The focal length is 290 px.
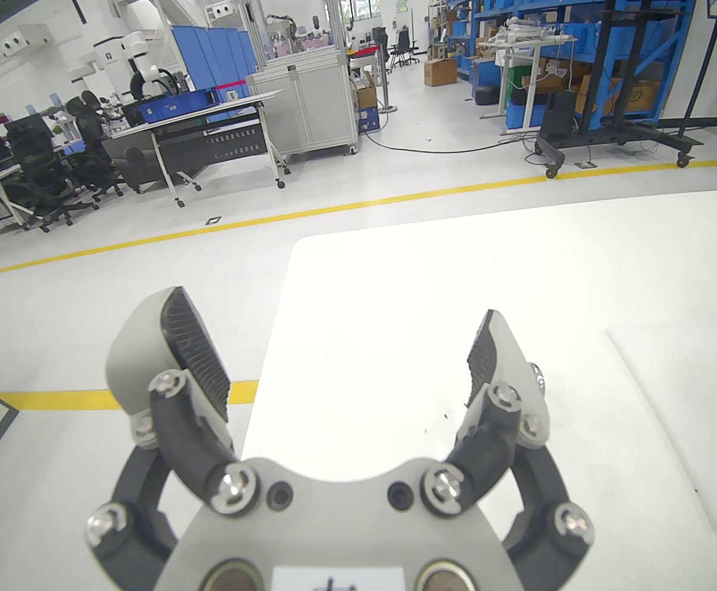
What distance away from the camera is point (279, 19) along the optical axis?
93.88 inches

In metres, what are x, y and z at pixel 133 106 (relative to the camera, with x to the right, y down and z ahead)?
(-2.430, -2.049, 2.838)

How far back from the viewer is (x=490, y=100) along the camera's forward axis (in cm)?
351.3

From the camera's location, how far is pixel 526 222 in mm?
479

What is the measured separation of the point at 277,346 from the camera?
0.37 metres

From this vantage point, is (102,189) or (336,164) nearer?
(336,164)

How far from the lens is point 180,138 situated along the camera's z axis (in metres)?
2.56

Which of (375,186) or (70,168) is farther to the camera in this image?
(70,168)

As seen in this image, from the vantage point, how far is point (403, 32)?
594.9 cm

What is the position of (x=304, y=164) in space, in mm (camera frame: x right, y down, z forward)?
(-562, -1375, 2960)

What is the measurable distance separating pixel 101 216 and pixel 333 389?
13.414ft

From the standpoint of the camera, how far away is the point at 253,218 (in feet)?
7.38

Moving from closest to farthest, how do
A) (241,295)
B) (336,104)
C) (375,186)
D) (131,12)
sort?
1. (241,295)
2. (375,186)
3. (336,104)
4. (131,12)

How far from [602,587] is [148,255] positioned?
271.8cm

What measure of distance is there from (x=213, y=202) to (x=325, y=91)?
1483 mm

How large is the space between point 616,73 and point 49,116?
6330mm

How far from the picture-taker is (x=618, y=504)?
211 mm
